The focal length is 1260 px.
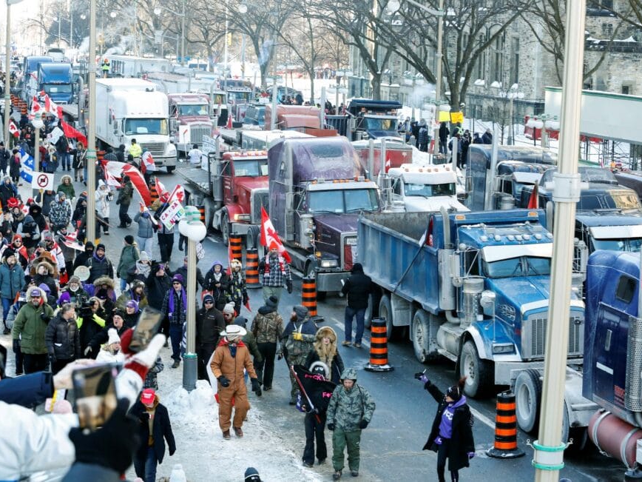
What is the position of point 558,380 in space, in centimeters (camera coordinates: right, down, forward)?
(187, 110, 999)

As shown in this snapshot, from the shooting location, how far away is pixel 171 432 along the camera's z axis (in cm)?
1298

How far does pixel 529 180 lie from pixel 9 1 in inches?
743

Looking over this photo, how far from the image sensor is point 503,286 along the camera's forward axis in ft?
58.4

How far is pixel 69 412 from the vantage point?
20.5ft

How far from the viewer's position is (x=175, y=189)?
2121cm

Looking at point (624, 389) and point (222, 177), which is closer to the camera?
point (624, 389)

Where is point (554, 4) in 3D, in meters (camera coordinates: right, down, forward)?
(8.18, -8.29, 44.39)

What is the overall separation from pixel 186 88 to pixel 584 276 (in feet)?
155

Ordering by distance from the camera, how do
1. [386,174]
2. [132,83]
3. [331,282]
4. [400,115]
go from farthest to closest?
1. [400,115]
2. [132,83]
3. [386,174]
4. [331,282]

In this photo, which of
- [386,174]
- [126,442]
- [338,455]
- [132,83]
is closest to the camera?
[126,442]

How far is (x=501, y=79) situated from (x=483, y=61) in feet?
10.7

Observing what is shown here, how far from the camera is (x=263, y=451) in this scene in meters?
15.3

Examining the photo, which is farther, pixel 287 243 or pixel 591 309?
pixel 287 243

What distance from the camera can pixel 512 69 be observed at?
244 feet

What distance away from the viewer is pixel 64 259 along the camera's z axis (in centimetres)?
2397

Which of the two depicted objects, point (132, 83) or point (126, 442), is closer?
point (126, 442)

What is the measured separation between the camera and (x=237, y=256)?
27.9m

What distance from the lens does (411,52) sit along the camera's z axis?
185 ft

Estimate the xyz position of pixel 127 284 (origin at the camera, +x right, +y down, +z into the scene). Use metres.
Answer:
(-3.50, 0.79, 22.80)

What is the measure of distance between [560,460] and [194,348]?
8.42m

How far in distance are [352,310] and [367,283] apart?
519mm

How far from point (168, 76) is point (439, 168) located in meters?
39.3
